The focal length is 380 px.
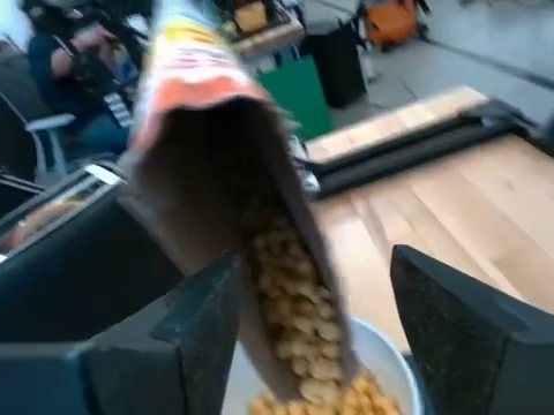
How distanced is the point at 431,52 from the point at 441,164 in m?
3.387

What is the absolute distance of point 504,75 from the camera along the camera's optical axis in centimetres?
260.5

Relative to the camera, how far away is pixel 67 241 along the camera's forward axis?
34.5cm

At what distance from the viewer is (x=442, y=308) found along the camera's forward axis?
0.077 m

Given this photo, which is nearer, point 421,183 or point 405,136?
point 421,183

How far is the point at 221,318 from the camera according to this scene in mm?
80

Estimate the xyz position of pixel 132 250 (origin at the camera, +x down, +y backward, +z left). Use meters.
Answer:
(0.045, -0.385, 0.150)

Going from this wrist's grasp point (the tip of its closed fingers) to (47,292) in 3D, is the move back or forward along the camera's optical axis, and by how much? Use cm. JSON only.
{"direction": "forward", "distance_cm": 22.8}

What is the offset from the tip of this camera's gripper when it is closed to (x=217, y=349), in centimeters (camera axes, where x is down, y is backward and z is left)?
(1.1, 3.1, 2.2)

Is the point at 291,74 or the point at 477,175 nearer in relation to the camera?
the point at 477,175

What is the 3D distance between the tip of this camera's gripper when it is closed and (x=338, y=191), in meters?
0.459

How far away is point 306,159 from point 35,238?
410mm

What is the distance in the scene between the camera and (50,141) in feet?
7.420

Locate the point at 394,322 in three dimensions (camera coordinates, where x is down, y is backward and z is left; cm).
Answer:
(11.0, -35.9, -11.3)

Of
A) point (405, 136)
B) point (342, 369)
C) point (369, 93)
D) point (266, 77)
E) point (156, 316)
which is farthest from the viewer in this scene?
point (369, 93)

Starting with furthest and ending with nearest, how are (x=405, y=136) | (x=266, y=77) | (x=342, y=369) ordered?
(x=266, y=77) > (x=405, y=136) > (x=342, y=369)

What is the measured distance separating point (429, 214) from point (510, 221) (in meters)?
0.085

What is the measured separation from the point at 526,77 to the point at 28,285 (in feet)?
9.906

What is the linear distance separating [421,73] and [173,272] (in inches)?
127.66

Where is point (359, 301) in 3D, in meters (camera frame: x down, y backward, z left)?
(0.099, -0.392, -0.087)

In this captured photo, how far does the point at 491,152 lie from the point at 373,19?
3.789 m

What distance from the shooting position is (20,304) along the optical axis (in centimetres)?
32.5

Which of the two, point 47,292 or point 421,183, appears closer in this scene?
point 47,292

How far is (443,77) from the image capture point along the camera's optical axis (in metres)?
2.901

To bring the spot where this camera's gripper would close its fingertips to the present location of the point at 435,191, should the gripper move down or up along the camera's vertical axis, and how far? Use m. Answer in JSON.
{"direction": "up", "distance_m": 0.039}

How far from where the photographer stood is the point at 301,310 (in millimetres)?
139

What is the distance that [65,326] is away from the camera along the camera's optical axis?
13.97 inches
